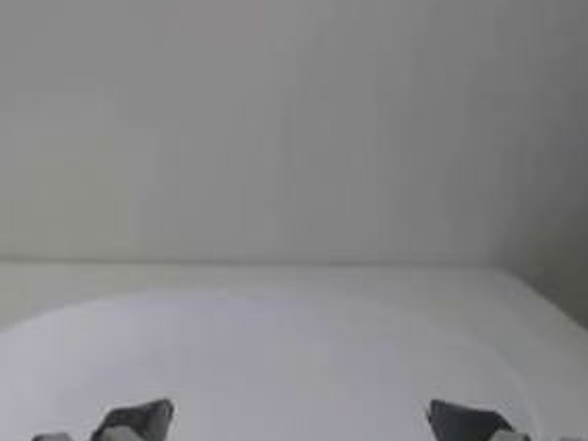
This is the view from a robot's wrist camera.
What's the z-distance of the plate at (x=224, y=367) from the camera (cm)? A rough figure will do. 43cm
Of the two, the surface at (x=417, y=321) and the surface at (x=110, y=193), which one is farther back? the surface at (x=110, y=193)
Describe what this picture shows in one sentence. A wrist or hand-held camera looks across a large, pale round shape on a light surface, with a plain grey wall behind it and two dark gripper tips at the bottom edge.
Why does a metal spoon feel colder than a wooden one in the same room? Metal conducts heat away from your hand faster than wood does.
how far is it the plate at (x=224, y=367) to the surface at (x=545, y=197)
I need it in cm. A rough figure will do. 41cm
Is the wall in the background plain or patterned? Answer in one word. Plain
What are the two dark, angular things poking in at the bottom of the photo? They are the tips of the gripper's fingers.
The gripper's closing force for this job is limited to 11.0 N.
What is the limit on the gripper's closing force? The closing force is limited to 11.0 N.
